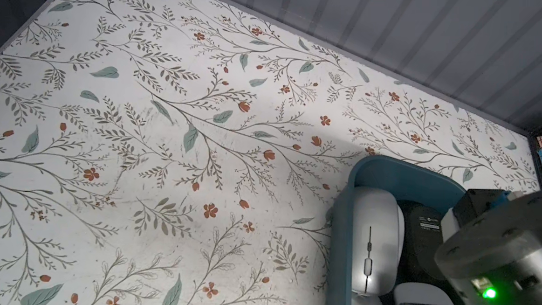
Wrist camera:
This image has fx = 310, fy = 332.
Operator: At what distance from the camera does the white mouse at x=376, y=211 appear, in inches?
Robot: Around 12.8 in.
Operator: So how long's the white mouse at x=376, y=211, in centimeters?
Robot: Around 10.5 cm.
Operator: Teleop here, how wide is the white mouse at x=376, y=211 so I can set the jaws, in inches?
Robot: Around 2.0 in.
